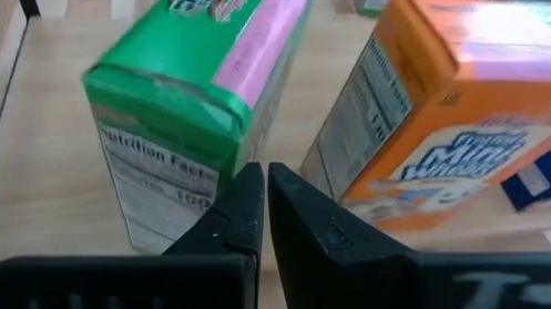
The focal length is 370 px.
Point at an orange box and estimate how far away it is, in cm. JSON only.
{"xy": [467, 93], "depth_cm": 10.6}
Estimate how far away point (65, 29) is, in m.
0.27
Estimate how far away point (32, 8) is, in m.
0.26
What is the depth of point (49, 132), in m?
0.21
